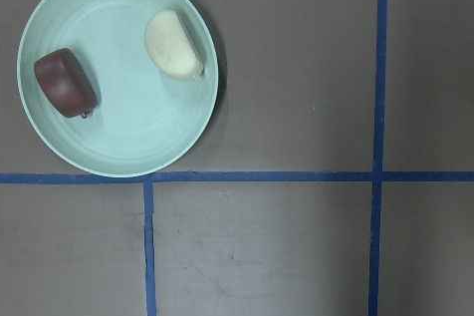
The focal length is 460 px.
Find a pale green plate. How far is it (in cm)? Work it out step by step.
Location: (150, 117)
Endpoints: (18, 82), (217, 82)
Size in pixels = 217 - 18 = 199 px
Physical size ≈ 19.7 cm
Depth = focal length * physical size / size in pixels = 460 * 19.7 / 199 = 45.5 cm
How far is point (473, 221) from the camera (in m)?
0.480
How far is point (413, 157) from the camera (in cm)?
47.4
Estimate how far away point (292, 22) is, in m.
0.460
